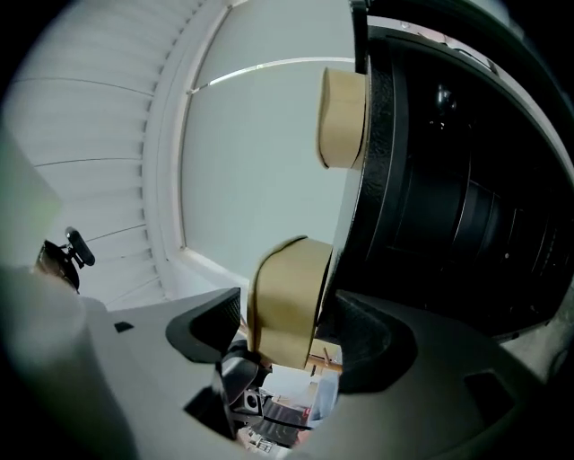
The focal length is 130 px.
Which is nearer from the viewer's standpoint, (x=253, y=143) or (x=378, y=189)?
(x=378, y=189)

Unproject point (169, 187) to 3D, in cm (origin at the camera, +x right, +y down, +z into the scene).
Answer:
(-121.0, -40.4, 110.5)

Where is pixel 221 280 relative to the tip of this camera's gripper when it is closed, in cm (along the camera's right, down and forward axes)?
(-56.4, 41.0, 94.1)

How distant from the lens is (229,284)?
1.026 meters

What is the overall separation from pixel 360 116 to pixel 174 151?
1.641 meters

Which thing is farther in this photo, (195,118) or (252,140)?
(195,118)

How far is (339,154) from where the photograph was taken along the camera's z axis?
0.133m

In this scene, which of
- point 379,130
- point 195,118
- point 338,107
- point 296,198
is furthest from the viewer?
point 195,118

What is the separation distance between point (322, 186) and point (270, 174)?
336mm

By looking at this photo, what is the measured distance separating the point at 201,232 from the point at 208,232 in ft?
0.396

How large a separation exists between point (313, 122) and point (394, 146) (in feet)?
2.673

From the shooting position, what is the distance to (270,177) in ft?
2.737

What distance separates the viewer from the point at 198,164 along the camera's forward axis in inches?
40.48

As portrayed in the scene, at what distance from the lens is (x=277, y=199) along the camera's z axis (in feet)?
2.791

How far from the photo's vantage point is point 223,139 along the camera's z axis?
2.900ft

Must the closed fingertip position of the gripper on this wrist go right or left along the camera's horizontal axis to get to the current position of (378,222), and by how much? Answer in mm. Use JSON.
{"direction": "right", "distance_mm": 82}

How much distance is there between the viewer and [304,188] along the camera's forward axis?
783 mm

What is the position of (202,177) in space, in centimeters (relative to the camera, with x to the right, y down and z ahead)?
(-75.3, -43.3, 104.1)

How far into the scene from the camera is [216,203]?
1.040 metres

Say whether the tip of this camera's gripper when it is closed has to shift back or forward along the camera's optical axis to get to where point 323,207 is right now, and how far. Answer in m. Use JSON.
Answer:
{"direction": "forward", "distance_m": 0.664}

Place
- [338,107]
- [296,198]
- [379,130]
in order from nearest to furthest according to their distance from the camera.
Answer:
[379,130], [338,107], [296,198]

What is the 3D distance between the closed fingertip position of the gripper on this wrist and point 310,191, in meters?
0.730

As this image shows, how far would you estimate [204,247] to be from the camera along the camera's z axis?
123.5 centimetres

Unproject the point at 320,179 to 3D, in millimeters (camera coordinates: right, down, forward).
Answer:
(188, -272, 742)

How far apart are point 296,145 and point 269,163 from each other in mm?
202

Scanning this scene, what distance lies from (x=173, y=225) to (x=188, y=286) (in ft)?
2.329

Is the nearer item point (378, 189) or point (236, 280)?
point (378, 189)
